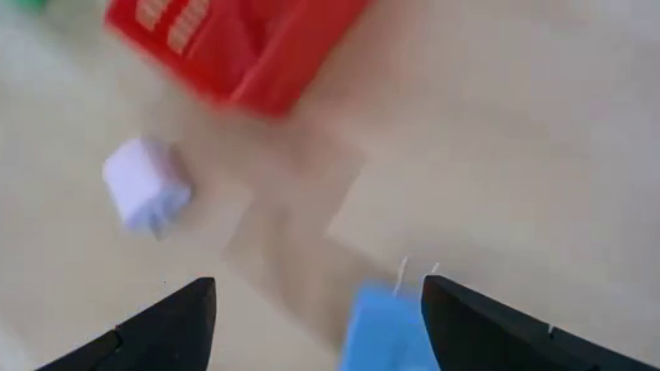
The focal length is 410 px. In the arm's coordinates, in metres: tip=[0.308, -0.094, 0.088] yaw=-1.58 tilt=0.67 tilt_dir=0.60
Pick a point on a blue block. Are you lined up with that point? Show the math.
Blue block: at (391, 360)
Where the gripper would land if lowered vertically: (383, 295)
Error right in the image ≈ 0.002 m
Error up in the image ≈ -0.027 m
Image right, in the arm's axes = (cos(yaw), sin(yaw)) = (cos(-1.58), sin(-1.58)) = (-0.009, -1.000)
Image up, in the arm's axes = (-sin(yaw), cos(yaw)) = (1.000, -0.009)
Move = error right · image right + error up · image up = 0.002 · (-0.009, -1.000) + (-0.027) · (1.000, -0.009) = (-0.027, -0.002) m
Goal = tip + move = (0.308, -0.094) + (-0.027, -0.002) = (0.281, -0.096) m
Distance to move = √((-0.027)² + (-0.002)²) = 0.027 m
Lined up (within 0.02 m)? 0.027 ≥ 0.02, so no
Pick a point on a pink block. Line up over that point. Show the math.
Pink block: at (146, 183)
Where the gripper would land if lowered vertically: (383, 295)
Error right in the image ≈ -0.135 m
Error up in the image ≈ 0.065 m
Image right, in the arm's axes = (cos(yaw), sin(yaw)) = (cos(-1.58), sin(-1.58)) = (-0.009, -1.000)
Image up, in the arm's axes = (-sin(yaw), cos(yaw)) = (1.000, -0.009)
Move = error right · image right + error up · image up = -0.135 · (-0.009, -1.000) + 0.065 · (1.000, -0.009) = (0.066, 0.134) m
Goal = tip + move = (0.308, -0.094) + (0.066, 0.134) = (0.374, 0.040) m
Distance to move = √(0.066² + 0.134²) = 0.149 m
Lined up already (within 0.02 m)? 0.149 ≥ 0.02, so no
